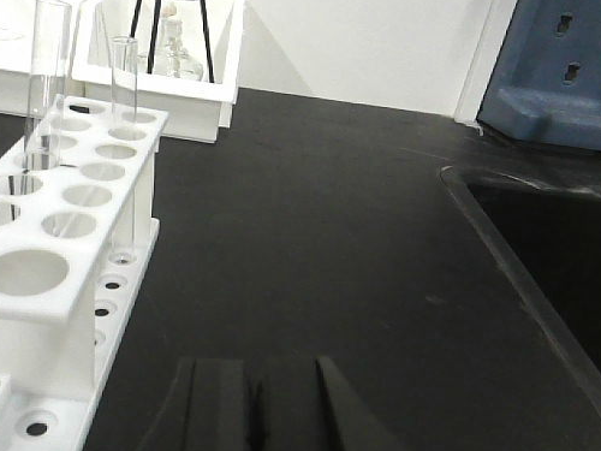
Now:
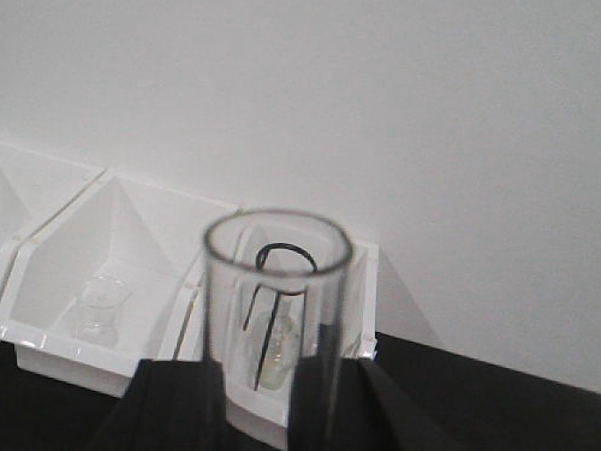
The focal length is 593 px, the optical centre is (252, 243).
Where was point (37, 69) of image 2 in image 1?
out of view
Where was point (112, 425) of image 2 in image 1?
on the gripper
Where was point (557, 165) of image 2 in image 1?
out of view
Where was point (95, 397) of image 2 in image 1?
[8, 117]
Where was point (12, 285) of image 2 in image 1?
out of view
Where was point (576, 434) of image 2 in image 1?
[421, 131]
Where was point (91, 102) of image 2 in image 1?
out of view
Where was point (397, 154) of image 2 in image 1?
out of view
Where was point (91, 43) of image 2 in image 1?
out of view
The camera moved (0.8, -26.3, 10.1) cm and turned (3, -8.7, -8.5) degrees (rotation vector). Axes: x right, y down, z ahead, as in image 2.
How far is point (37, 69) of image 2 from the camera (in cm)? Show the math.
Same point in image 1: out of view, so can't triangulate
Depth by eye ≈ 63.7 cm
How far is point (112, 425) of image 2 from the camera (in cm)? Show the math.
Same point in image 1: it moves with the camera, so can't triangulate
Depth by eye ≈ 9.3 cm
